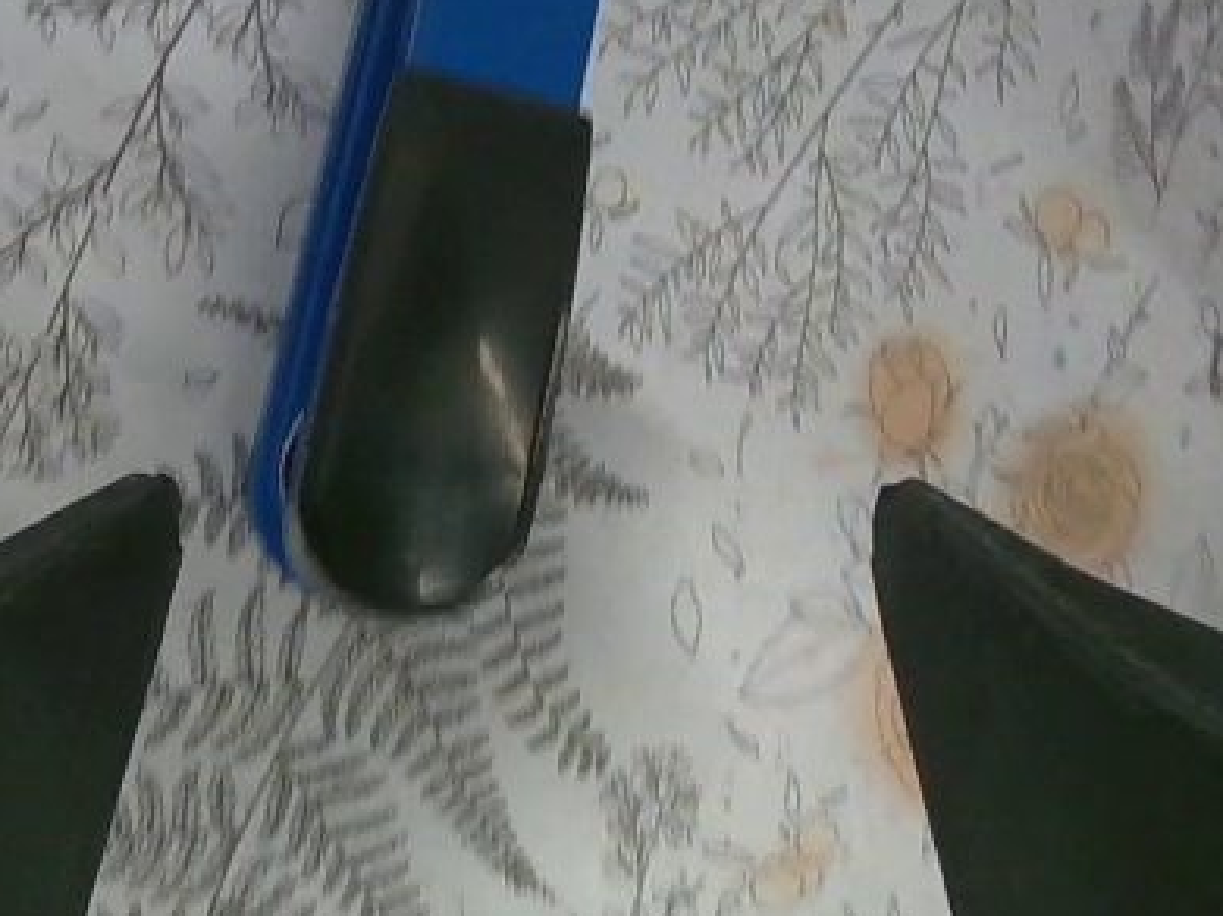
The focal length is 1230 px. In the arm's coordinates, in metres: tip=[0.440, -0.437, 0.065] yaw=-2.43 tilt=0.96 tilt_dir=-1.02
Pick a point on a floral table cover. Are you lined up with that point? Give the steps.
Floral table cover: pixel (1067, 98)
Going straight down, the gripper lands at: (519, 501)
Error right in the image ≈ 0.112 m
Error up in the image ≈ 0.071 m
Image right, in the arm's axes = (cos(yaw), sin(yaw)) = (cos(-2.43), sin(-2.43)) = (-0.757, -0.653)
Image up, in the arm's axes = (-sin(yaw), cos(yaw)) = (0.653, -0.757)
Move = error right × image right + error up × image up = 0.112 × (-0.757, -0.653) + 0.071 × (0.653, -0.757) = (-0.038, -0.127) m
Target = tip + move = (0.440, -0.437) + (-0.038, -0.127) = (0.402, -0.564) m
Distance to move = √((-0.038)² + (-0.127)²) = 0.133 m
Lined up (within 0.02 m)? 0.133 ≥ 0.02, so no
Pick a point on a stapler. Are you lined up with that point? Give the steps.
Stapler: pixel (428, 315)
Going straight down, the gripper lands at: (519, 501)
Error right in the image ≈ -0.013 m
Error up in the image ≈ 0.022 m
Image right, in the arm's axes = (cos(yaw), sin(yaw)) = (cos(-2.43), sin(-2.43)) = (-0.757, -0.653)
Image up, in the arm's axes = (-sin(yaw), cos(yaw)) = (0.653, -0.757)
Move = error right × image right + error up × image up = -0.013 × (-0.757, -0.653) + 0.022 × (0.653, -0.757) = (0.024, -0.008) m
Target = tip + move = (0.440, -0.437) + (0.024, -0.008) = (0.464, -0.445) m
Distance to move = √(0.024² + (-0.008)²) = 0.025 m
Lined up (within 0.02 m)? 0.025 ≥ 0.02, so no
